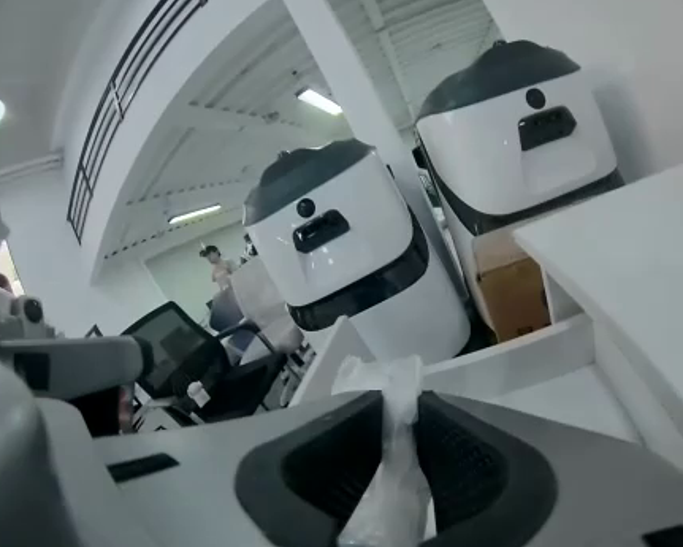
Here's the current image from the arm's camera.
- For this image, determine the depth of the point at 511,317. In mm, please.
- 350mm.
- How far is it from the point at 385,451 over to the point at 495,317, in mm?
- 372mm.
- Tell me the distance between the camera and the point at 320,189. In mm, please.
- 666mm.
- Quick one: the point at 495,317 nearer the lens than the point at 385,451?
- No.
- Of the point at 311,107 and the point at 579,145, which one is farther from the camera?
- The point at 311,107.
- What distance is the point at 412,441 from the camera at, in mm?
- 94mm.
- If you stretched a string from the point at 412,441 straight to the point at 511,317, how long would it be, in mm?
- 371mm.
- Let me check the distance from the point at 579,145 to the point at 311,107. In mm, please.
- 3912mm.
